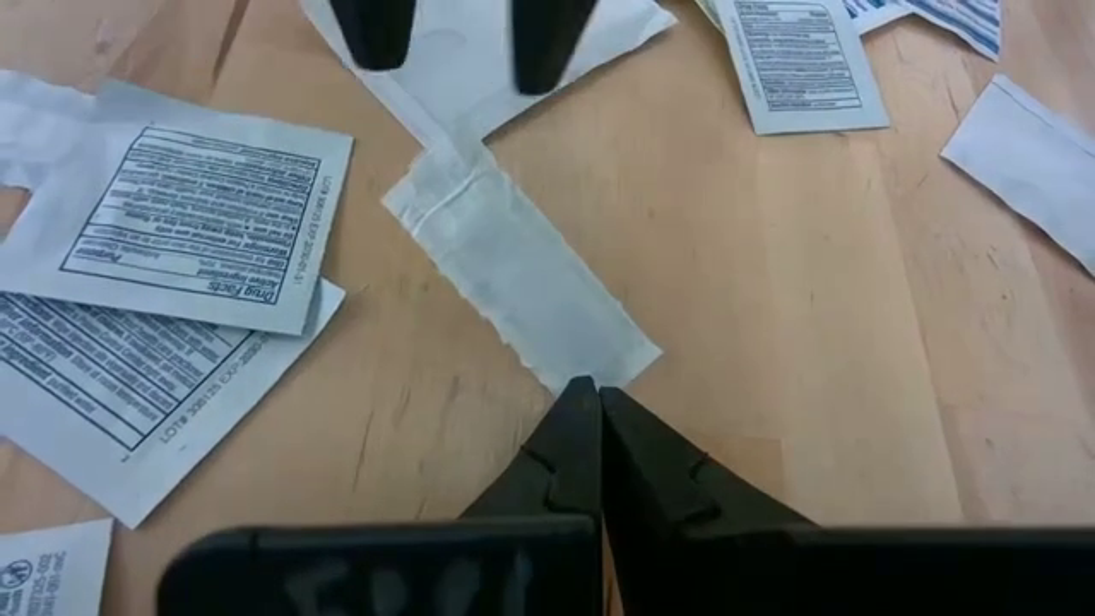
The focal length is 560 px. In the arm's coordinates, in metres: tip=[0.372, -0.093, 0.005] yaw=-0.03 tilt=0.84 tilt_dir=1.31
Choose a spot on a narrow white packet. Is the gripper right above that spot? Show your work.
Narrow white packet: at (497, 247)
Spot straight below the gripper: (600, 410)
Offset right in the image ≈ -0.023 m
Offset up in the image ≈ 0.033 m
Image right, in the arm's axes = (cos(yaw), sin(yaw)) = (cos(-0.03), sin(-0.03)) = (1.000, -0.030)
Image up, in the arm's axes = (-sin(yaw), cos(yaw)) = (0.030, 1.000)
Move = offset right × image right + offset up × image up = -0.023 × (1.000, -0.030) + 0.033 × (0.030, 1.000) = (-0.022, 0.034) m
Goal = tip + move = (0.372, -0.093) + (-0.022, 0.034) = (0.350, -0.059) m
Distance to move = √((-0.022)² + 0.034²) = 0.040 m
Lined up (within 0.02 m)? 0.040 ≥ 0.02, so no
